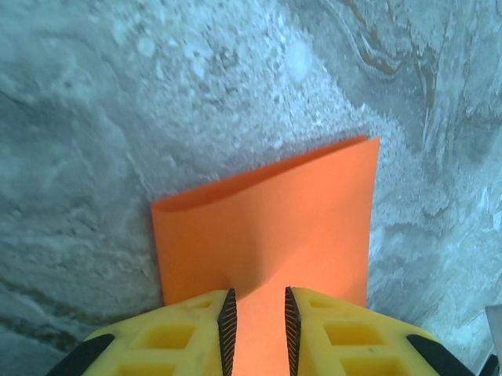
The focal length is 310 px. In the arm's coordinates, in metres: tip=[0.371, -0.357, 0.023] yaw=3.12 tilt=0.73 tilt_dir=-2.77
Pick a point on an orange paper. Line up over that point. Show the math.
Orange paper: pixel (260, 231)
Going straight down, the gripper lands at: (246, 295)
Error right in the picture: about 0.006 m
Error up in the picture: about 0.021 m
Picture right, in the arm's axes = (cos(yaw), sin(yaw)) = (cos(3.12), sin(3.12)) = (-1.000, 0.022)
Picture up, in the arm's axes = (-sin(yaw), cos(yaw)) = (-0.022, -1.000)
Move = error right * picture right + error up * picture up = 0.006 * (-1.000, 0.022) + 0.021 * (-0.022, -1.000) = (-0.006, -0.021) m
Target = tip + move = (0.371, -0.357) + (-0.006, -0.021) = (0.365, -0.378) m
Length of the move = sqrt((-0.006)^2 + (-0.021)^2) = 0.022 m
Lined up to begin with (within 0.02 m)? 0.022 >= 0.02, so no
